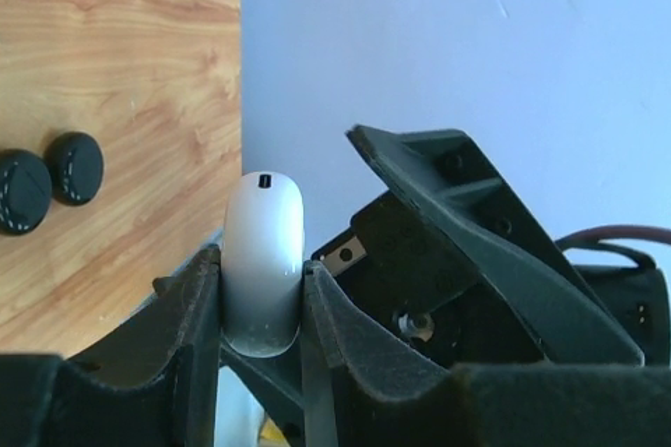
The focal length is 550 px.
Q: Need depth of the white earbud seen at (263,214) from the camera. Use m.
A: 0.131 metres.
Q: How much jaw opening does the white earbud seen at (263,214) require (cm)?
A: 1.9 centimetres.
